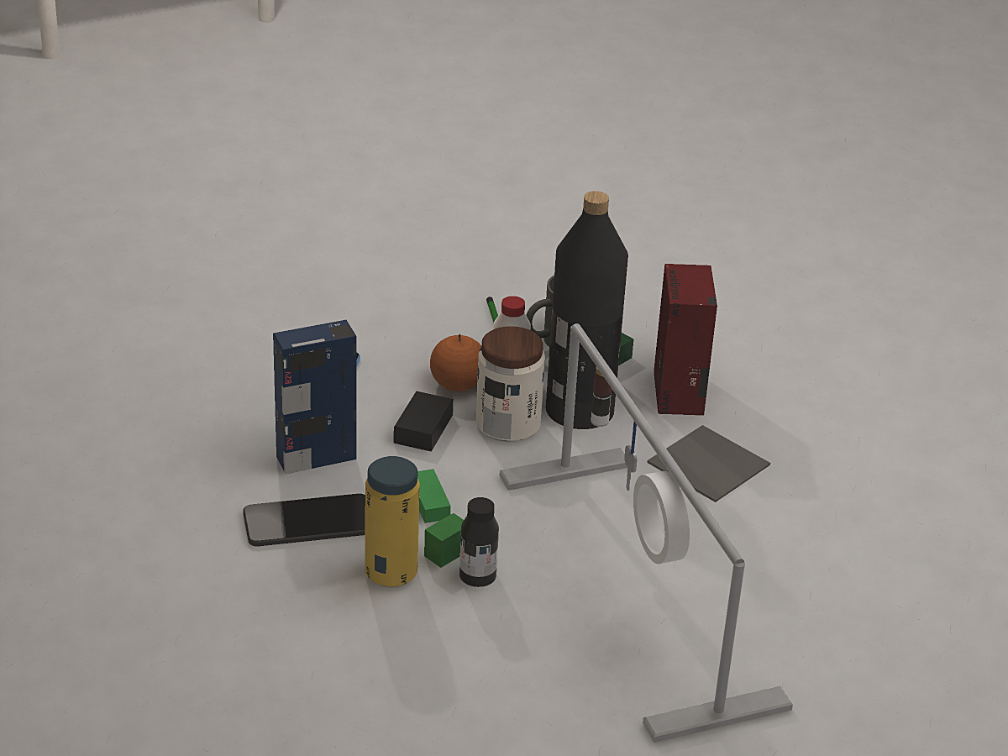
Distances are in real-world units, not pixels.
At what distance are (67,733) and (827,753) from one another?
0.786 metres

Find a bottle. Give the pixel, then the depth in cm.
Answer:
(586, 306), 245.4 cm

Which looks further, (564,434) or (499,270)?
(499,270)

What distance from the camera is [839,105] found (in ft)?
10.921

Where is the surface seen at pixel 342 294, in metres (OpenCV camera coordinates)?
(-0.223, -0.115, 2.794)

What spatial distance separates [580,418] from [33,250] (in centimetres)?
84.9

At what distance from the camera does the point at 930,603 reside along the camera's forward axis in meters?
2.311

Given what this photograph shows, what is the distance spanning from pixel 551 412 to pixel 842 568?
434mm

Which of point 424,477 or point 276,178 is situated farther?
point 276,178

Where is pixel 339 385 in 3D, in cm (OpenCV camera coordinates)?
(-19.5, 0.9, 241.4)

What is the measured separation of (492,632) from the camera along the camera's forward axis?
223.9 centimetres

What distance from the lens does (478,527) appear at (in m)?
2.259

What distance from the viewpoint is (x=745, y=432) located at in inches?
101.12

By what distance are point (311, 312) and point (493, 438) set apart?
37.3 centimetres

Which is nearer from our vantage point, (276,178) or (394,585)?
(394,585)

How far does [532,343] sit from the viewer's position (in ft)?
8.159

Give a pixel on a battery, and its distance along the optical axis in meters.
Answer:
(601, 401), 2.321 meters

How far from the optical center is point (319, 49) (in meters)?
3.419

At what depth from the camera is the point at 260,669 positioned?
217.6 cm
